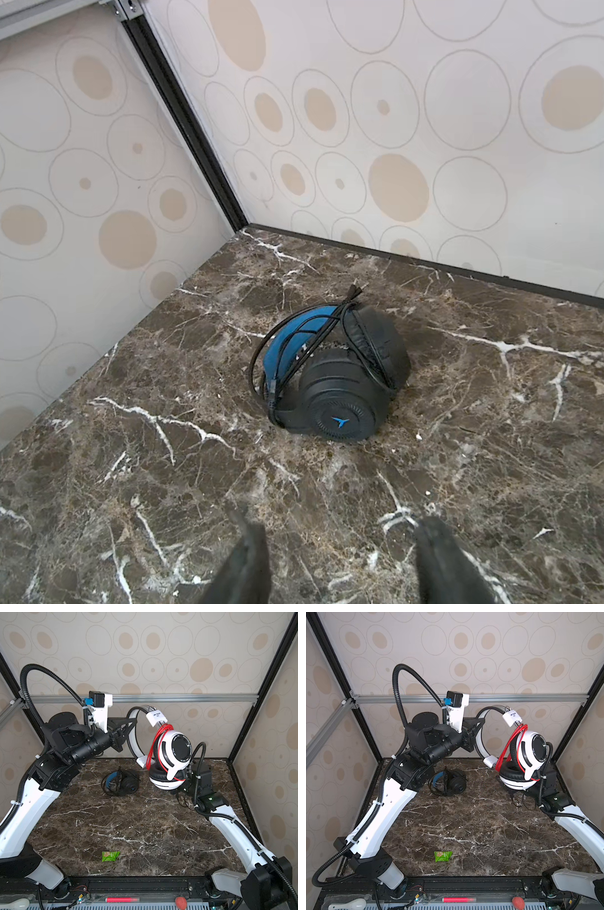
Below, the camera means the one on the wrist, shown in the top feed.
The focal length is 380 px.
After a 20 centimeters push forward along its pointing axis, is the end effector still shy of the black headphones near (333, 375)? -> Yes.
